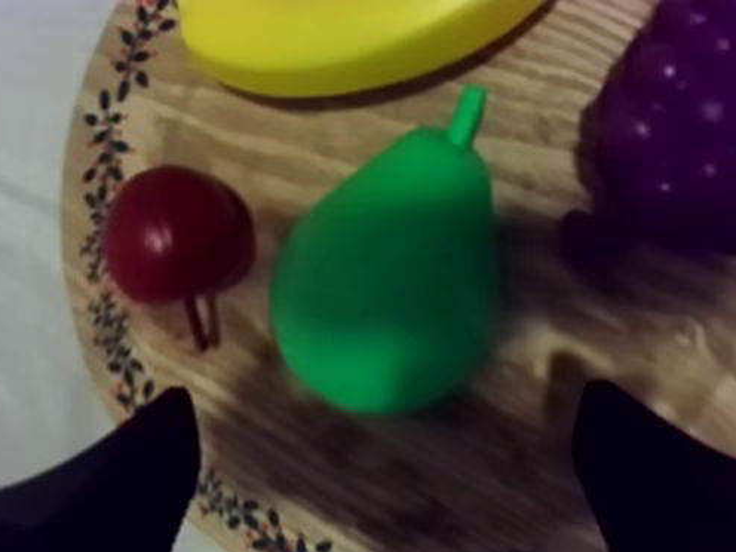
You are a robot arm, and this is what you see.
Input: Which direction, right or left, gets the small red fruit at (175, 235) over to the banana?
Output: Right.
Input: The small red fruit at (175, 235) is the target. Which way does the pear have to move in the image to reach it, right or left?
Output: Left.
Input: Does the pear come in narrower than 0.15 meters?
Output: Yes.
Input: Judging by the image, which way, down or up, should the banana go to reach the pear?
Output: Down.
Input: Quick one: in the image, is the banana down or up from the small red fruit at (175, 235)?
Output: Up.
